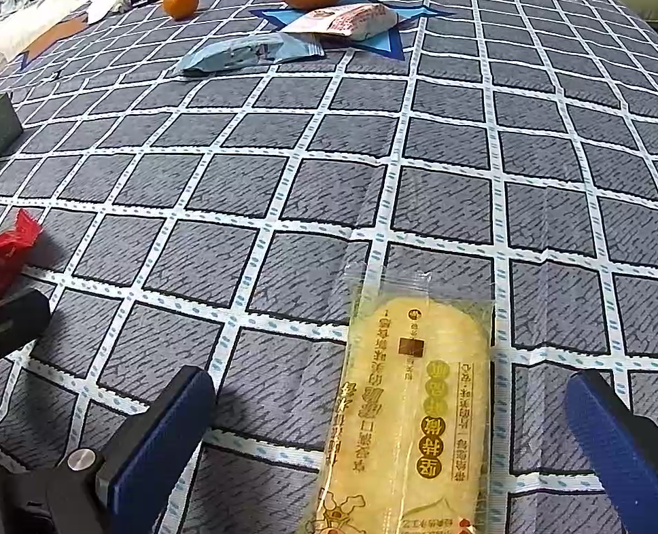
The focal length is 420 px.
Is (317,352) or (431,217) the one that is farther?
(431,217)

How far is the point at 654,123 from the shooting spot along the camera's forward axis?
0.589 ft

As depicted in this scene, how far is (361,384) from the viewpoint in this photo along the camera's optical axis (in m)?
0.101

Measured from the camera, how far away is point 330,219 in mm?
154

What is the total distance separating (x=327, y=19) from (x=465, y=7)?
14.3 cm

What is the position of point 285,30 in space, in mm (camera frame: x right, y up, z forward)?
(-33, 153, 243)

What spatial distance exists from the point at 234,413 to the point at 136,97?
0.221 metres

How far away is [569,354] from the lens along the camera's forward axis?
0.367 feet

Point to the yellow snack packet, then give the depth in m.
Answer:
(410,438), 0.091 m

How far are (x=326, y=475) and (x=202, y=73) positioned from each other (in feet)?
0.816

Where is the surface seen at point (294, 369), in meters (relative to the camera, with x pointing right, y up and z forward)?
(-0.010, -0.030, 0.120)

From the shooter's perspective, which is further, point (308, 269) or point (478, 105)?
point (478, 105)

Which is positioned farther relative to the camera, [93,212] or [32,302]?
[93,212]

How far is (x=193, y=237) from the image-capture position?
6.17 inches

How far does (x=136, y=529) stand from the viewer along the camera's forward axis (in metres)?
0.064

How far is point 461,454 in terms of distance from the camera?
87 mm

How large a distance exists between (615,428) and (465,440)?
35 millimetres

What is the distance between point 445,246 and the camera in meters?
0.142
